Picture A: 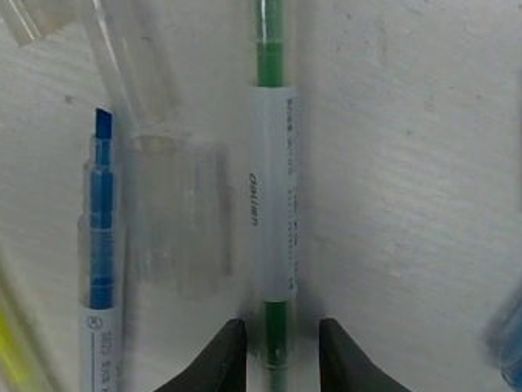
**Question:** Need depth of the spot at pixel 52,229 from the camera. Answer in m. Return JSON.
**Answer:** {"estimate_m": 0.138}

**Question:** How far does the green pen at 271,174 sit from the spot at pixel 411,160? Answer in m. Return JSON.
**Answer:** {"estimate_m": 0.030}

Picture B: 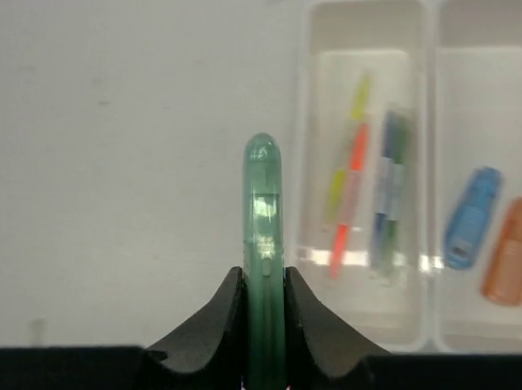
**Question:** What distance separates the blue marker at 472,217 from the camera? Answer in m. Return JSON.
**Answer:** {"estimate_m": 0.322}

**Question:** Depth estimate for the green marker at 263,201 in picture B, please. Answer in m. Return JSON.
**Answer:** {"estimate_m": 0.126}

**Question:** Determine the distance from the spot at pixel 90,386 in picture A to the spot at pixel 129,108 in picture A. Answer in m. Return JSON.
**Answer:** {"estimate_m": 0.073}

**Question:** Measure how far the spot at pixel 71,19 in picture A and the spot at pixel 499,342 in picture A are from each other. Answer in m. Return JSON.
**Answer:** {"estimate_m": 0.123}

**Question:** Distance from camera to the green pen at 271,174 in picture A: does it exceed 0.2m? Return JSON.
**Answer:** {"estimate": false}

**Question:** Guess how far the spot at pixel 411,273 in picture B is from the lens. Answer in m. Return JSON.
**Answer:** {"estimate_m": 0.325}

